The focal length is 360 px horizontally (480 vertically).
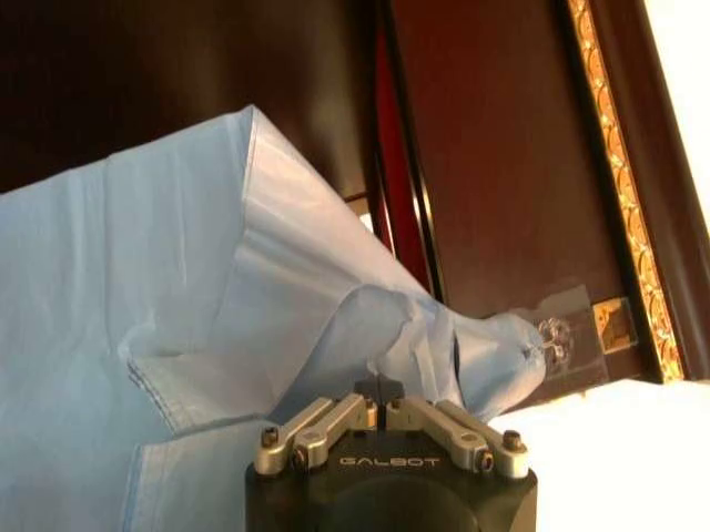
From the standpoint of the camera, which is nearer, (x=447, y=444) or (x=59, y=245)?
(x=447, y=444)

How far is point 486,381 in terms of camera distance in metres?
0.225

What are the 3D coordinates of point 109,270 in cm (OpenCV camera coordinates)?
(-16.6, 0.1, 23.7)

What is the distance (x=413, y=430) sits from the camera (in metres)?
0.151

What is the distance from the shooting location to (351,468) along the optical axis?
12.8 centimetres

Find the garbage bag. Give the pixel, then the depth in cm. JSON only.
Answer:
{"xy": [166, 287], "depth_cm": 23.5}

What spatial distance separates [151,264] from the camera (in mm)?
236

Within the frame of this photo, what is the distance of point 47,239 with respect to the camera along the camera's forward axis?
24.4cm

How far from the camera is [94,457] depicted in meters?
0.234

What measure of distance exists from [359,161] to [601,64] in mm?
805

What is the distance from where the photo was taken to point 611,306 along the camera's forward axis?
0.245 m

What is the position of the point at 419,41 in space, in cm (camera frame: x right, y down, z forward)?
(4.4, -12.8, 27.1)

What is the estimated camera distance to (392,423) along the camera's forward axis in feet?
0.545

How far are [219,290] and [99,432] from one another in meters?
0.106

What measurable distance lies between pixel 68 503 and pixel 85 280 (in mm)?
110

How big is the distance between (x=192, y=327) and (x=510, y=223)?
222 mm

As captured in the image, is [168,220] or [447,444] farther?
[168,220]

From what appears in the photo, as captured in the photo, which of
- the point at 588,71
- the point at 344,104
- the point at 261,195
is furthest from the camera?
the point at 344,104
